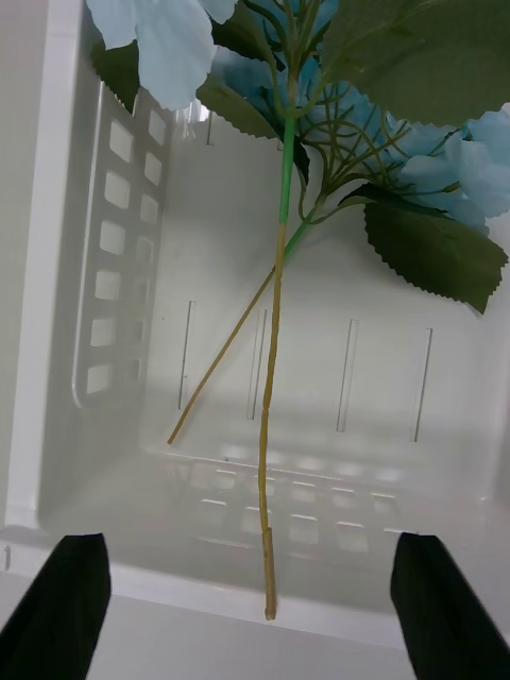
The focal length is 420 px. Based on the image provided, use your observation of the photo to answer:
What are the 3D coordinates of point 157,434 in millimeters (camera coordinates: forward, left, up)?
(284, 65, -64)

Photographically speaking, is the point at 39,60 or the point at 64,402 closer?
the point at 64,402

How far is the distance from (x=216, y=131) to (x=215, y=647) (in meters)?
0.363

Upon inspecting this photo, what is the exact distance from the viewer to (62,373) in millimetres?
192

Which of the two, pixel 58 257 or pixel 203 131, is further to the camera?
pixel 203 131

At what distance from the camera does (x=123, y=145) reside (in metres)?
0.219

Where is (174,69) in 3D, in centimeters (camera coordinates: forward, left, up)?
(13.5, 2.6, 8.9)

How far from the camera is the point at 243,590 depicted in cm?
17.0

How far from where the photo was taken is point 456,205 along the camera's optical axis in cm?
22.1

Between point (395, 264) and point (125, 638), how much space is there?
33.0 centimetres

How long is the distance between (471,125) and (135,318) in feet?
0.668

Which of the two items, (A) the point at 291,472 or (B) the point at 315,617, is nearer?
(B) the point at 315,617

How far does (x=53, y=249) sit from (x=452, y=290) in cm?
22.4

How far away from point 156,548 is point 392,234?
21.9 centimetres

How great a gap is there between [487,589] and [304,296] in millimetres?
181

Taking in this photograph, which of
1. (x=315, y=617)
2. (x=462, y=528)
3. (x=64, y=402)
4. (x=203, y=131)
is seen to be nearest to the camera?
(x=315, y=617)

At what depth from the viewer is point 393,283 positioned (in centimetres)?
26.7

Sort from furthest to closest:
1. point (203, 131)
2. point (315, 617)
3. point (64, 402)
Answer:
point (203, 131) > point (64, 402) > point (315, 617)

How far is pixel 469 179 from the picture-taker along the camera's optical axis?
195 millimetres

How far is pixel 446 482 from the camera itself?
0.875 feet

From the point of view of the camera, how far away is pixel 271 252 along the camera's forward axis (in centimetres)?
27.3

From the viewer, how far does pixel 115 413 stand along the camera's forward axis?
0.250 meters

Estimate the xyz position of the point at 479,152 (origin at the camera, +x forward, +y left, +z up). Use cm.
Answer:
(18.4, -10.1, 8.4)
